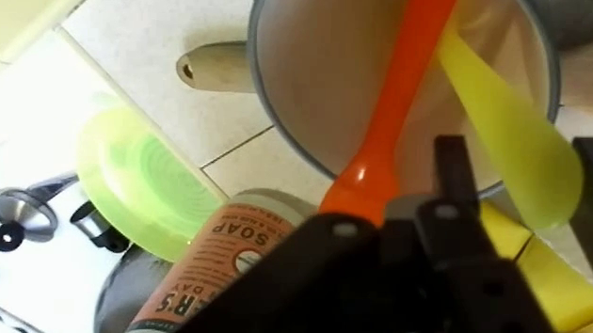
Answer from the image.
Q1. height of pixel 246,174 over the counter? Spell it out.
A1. zero centimetres

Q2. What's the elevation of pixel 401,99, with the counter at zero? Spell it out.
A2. eight centimetres

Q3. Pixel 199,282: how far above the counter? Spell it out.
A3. eight centimetres

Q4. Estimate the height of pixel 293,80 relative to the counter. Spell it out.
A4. nine centimetres

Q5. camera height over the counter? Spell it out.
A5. twenty-seven centimetres

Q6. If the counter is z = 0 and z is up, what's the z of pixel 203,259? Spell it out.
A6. six centimetres

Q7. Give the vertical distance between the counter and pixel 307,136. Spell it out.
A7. ten centimetres

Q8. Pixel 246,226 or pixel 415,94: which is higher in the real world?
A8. pixel 415,94

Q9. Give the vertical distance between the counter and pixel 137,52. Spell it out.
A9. zero centimetres

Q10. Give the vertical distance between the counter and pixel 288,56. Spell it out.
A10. nine centimetres

